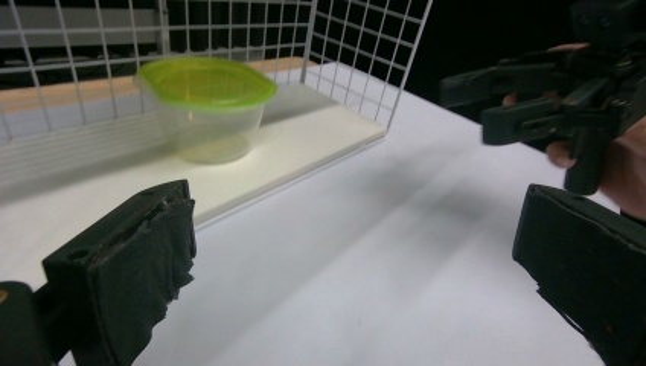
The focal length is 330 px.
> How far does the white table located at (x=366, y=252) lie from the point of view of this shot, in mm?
259 mm
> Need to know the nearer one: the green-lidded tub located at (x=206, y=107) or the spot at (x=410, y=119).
The green-lidded tub located at (x=206, y=107)
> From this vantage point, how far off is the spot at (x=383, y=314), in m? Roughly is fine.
0.22 m
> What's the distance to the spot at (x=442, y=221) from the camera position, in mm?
310 mm
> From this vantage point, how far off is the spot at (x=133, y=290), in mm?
63 mm
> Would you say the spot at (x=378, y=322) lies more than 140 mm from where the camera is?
Yes
